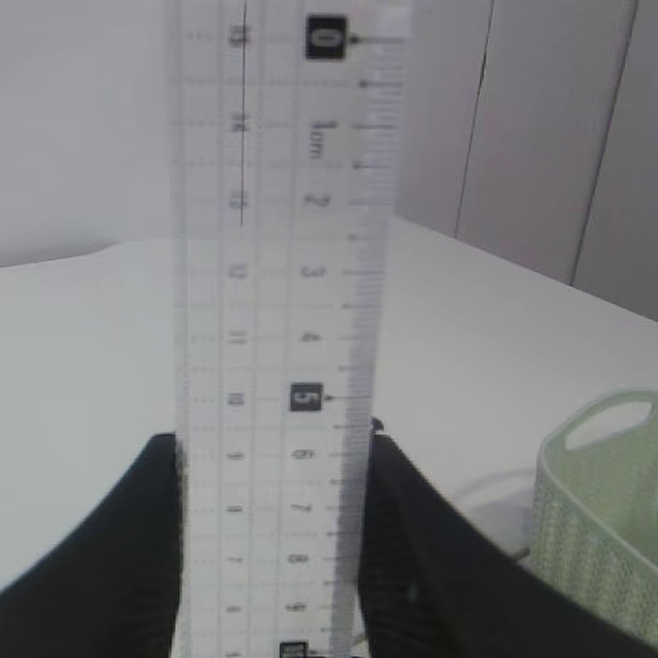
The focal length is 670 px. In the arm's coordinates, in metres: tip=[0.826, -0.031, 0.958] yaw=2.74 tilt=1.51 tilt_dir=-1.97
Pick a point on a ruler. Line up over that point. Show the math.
Ruler: at (287, 89)
Spot straight below the gripper: (271, 483)
Gap right in the image ≈ -0.002 m
Gap up in the image ≈ -0.002 m
Image right, in the arm's axes = (cos(yaw), sin(yaw)) = (cos(2.74), sin(2.74)) = (-0.920, 0.391)
Image up, in the arm's axes = (-sin(yaw), cos(yaw)) = (-0.391, -0.920)
Move = gap right · image right + gap up · image up = -0.002 · (-0.920, 0.391) + (-0.002) · (-0.391, -0.920) = (0.003, 0.001) m
Goal = tip + move = (0.826, -0.031) + (0.003, 0.001) = (0.829, -0.030) m
Length of the move = √(0.003² + 0.001²) = 0.003 m
Lined up before moving (within 0.02 m)? 0.003 < 0.02, so yes
